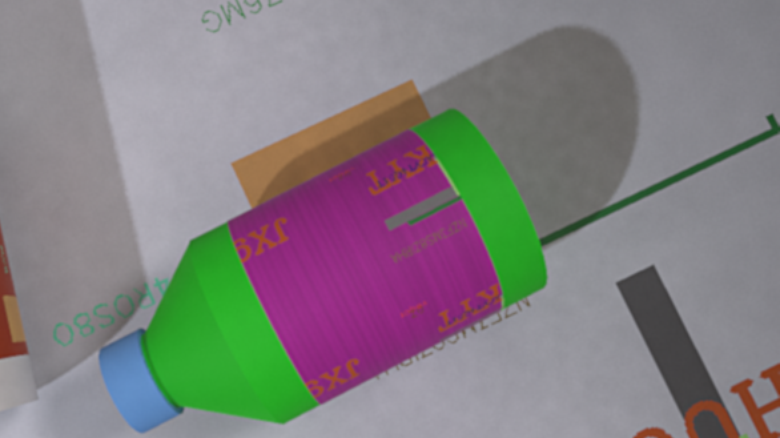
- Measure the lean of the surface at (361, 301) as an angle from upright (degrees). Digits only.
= 73
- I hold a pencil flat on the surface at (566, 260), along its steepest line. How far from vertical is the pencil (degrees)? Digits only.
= 90
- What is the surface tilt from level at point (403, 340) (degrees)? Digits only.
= 52
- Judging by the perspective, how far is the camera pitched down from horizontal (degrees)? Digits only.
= 83
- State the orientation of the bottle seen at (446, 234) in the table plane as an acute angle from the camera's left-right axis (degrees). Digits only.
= 28
